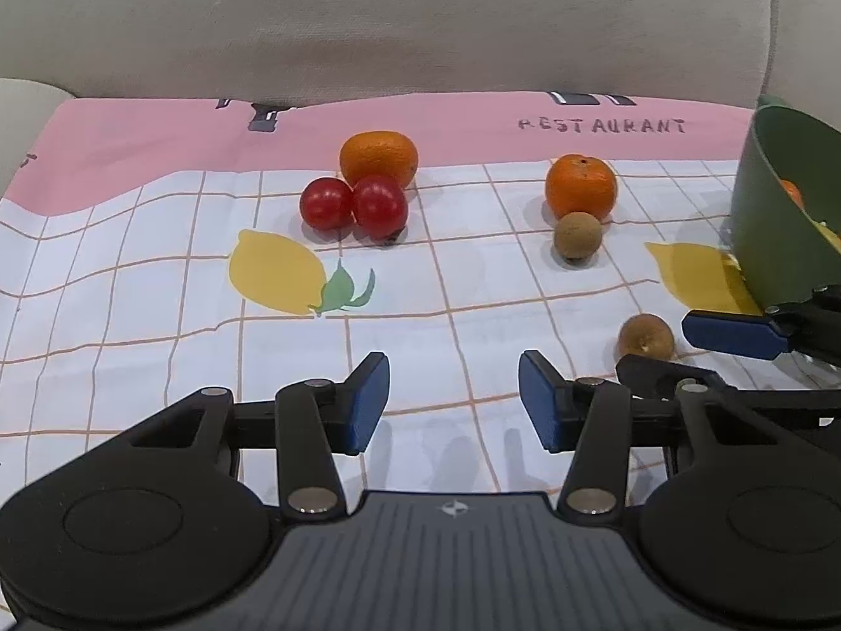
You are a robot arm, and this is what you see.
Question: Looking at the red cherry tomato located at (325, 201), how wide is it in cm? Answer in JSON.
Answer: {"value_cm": 2.9}

